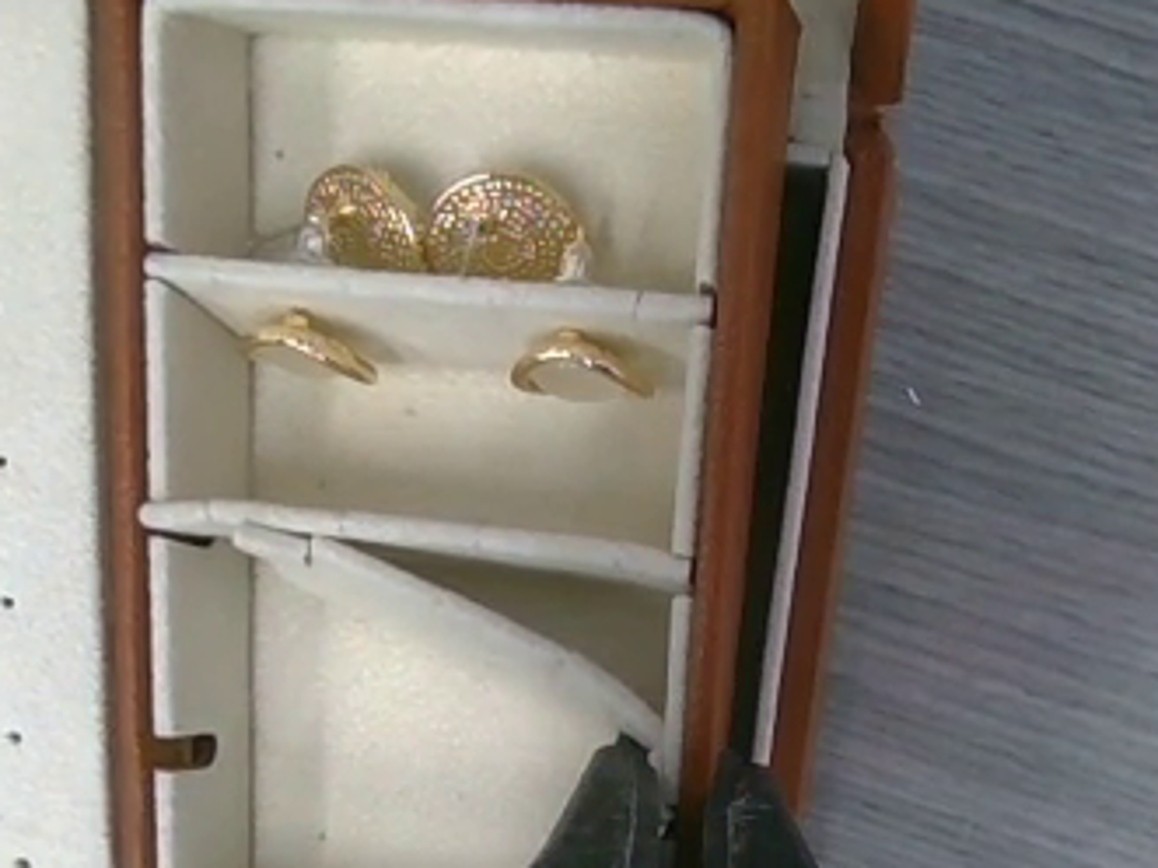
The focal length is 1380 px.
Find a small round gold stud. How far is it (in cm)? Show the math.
Pixel: (575, 365)
Opposite edges: (516, 365), (634, 365)
Apparent size = 634 - 516 = 118 px
Physical size ≈ 1.2 cm
Distance from the camera = focal length · physical size / apparent size = 1380 · 1.2 / 118 = 14.0 cm
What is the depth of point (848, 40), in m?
0.149
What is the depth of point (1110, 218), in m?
0.197
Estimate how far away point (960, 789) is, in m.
0.214
